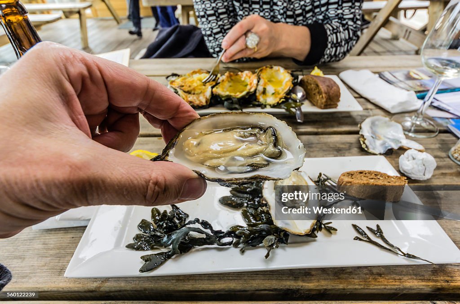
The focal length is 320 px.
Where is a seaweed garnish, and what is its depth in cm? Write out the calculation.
Location: (194, 236)
Opposite edges: (126, 245), (330, 223)
Size in pixels = √((330 - 126)² + (245 - 223)²) = 205 px
True size ≈ 20.7 cm
Depth = focal length × true size / size in pixels = 320 × 20.7 / 205 = 32.3 cm
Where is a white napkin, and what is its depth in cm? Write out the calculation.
Location: (381, 91)
Opposite edges: (341, 72), (417, 108)
Size in pixels = √((417 - 341)² + (108 - 72)²) = 84 px
True size ≈ 14.1 cm
Depth = focal length × true size / size in pixels = 320 × 14.1 / 84 = 53.7 cm
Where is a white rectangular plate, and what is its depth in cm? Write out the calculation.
Location: (307, 105)
Opposite edges: (199, 113), (355, 99)
Size in pixels = √((355 - 199)² + (113 - 99)²) = 157 px
True size ≈ 24.2 cm
Depth = focal length × true size / size in pixels = 320 × 24.2 / 157 = 49.3 cm
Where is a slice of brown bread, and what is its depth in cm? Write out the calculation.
Location: (372, 185)
Opposite edges: (337, 181), (403, 189)
Size in pixels = √((403 - 337)² + (189 - 181)²) = 66 px
True size ≈ 7.4 cm
Depth = focal length × true size / size in pixels = 320 × 7.4 / 66 = 35.9 cm
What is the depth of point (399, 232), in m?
0.33
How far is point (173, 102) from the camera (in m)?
0.34
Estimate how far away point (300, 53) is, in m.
0.61
